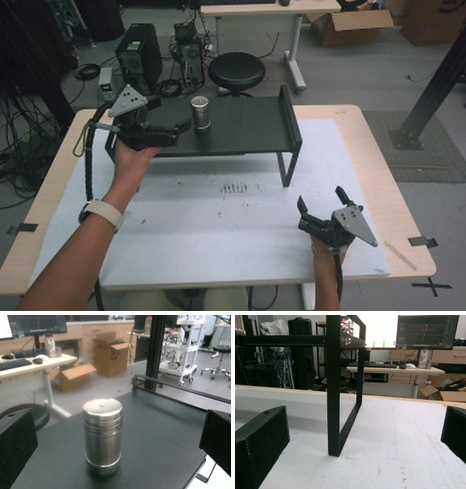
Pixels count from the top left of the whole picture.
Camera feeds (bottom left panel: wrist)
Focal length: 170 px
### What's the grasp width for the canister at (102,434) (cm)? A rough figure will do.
around 4 cm

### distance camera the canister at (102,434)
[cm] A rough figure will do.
around 16 cm

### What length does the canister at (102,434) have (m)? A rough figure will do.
around 0.09 m

